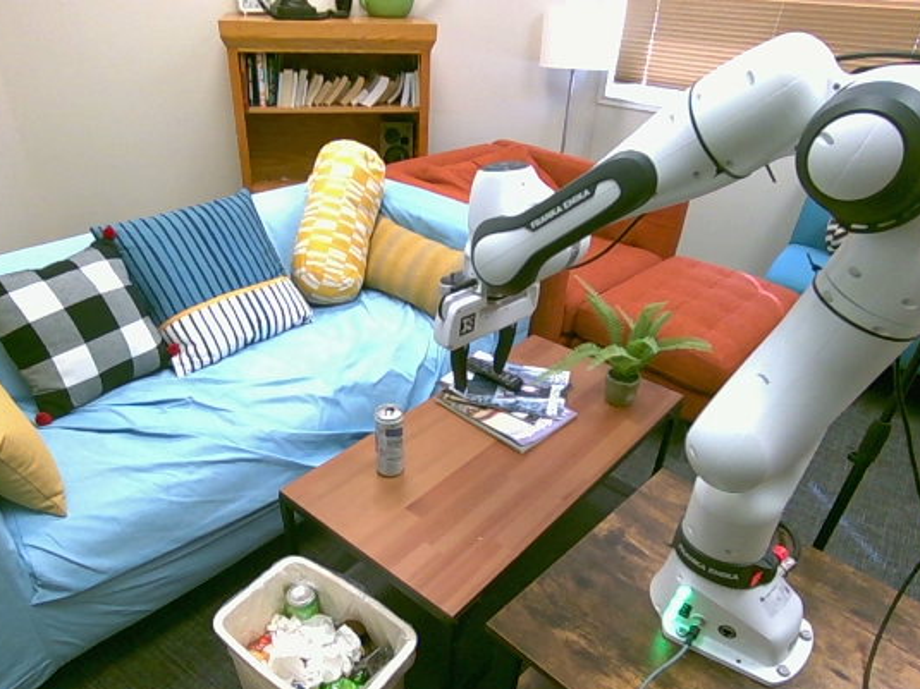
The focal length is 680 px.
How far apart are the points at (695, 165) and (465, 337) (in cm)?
40.6
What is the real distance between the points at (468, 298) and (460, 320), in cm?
3.5
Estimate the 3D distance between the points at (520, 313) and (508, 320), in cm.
2.8
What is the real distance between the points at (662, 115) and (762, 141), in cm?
10.4
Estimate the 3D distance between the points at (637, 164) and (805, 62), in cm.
16.3
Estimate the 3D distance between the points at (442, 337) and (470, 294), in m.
0.07
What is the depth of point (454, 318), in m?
0.98
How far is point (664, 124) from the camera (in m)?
0.70
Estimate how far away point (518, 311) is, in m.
1.07
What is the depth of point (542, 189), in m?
0.90
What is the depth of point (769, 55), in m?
0.62
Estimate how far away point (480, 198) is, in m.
0.92
